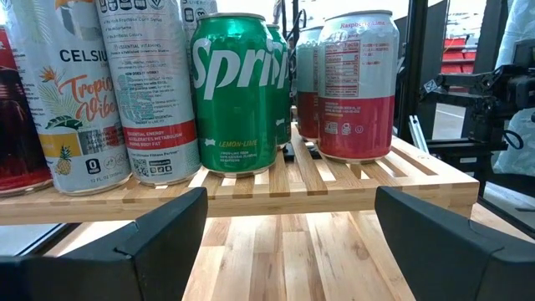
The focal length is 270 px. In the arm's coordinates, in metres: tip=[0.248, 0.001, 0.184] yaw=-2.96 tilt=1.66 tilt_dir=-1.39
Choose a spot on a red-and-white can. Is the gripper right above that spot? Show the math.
Red-and-white can: pixel (307, 43)
Going straight down, the gripper lands: below the picture
Gap right in the picture: about 0.033 m
Gap up in the picture: about 0.205 m
Picture right, in the arm's axes = (cos(yaw), sin(yaw)) = (cos(-2.96), sin(-2.96)) = (-0.984, -0.181)
Picture up, in the arm's axes = (-sin(yaw), cos(yaw)) = (0.181, -0.984)
Move = gap right * picture right + gap up * picture up = 0.033 * (-0.984, -0.181) + 0.205 * (0.181, -0.984) = (0.005, -0.208) m
Goal = tip + move = (0.248, 0.001) + (0.005, -0.208) = (0.253, -0.207) m
Length of the move = sqrt(0.005^2 + (-0.208)^2) = 0.208 m
Lined up (within 0.02 m)? 0.208 >= 0.02, so no
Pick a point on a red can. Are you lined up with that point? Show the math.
Red can: pixel (25, 174)
Going straight down, the gripper lands: below the picture
Gap right in the picture: about -0.200 m
Gap up in the picture: about 0.093 m
Picture right, in the arm's axes = (cos(yaw), sin(yaw)) = (cos(-2.96), sin(-2.96)) = (-0.984, -0.181)
Picture up, in the arm's axes = (-sin(yaw), cos(yaw)) = (0.181, -0.984)
Move = gap right * picture right + gap up * picture up = -0.200 * (-0.984, -0.181) + 0.093 * (0.181, -0.984) = (0.214, -0.055) m
Goal = tip + move = (0.248, 0.001) + (0.214, -0.055) = (0.462, -0.054) m
Length of the move = sqrt(0.214^2 + (-0.055)^2) = 0.221 m
Lined up (within 0.02 m)? 0.221 >= 0.02, so no
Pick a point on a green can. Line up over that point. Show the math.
Green can: pixel (281, 57)
Going straight down, the gripper lands: below the picture
Gap right in the picture: about 0.004 m
Gap up in the picture: about 0.174 m
Picture right, in the arm's axes = (cos(yaw), sin(yaw)) = (cos(-2.96), sin(-2.96)) = (-0.984, -0.181)
Picture up, in the arm's axes = (-sin(yaw), cos(yaw)) = (0.181, -0.984)
Move = gap right * picture right + gap up * picture up = 0.004 * (-0.984, -0.181) + 0.174 * (0.181, -0.984) = (0.028, -0.172) m
Goal = tip + move = (0.248, 0.001) + (0.028, -0.172) = (0.276, -0.171) m
Length of the move = sqrt(0.028^2 + (-0.172)^2) = 0.174 m
Lined up already (within 0.02 m)? 0.174 >= 0.02, so no
